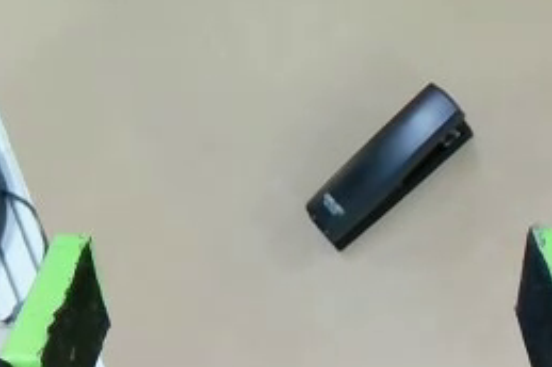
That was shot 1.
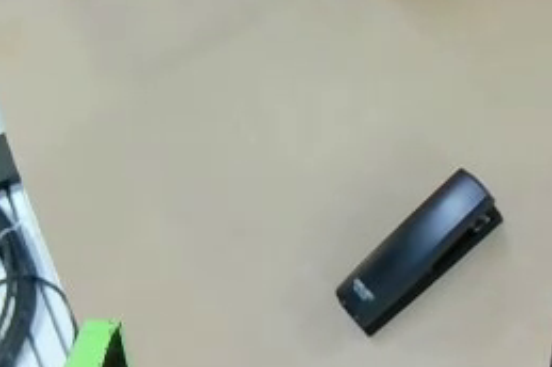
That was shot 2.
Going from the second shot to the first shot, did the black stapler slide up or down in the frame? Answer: Up
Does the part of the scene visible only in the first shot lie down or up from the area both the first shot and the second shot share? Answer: Down
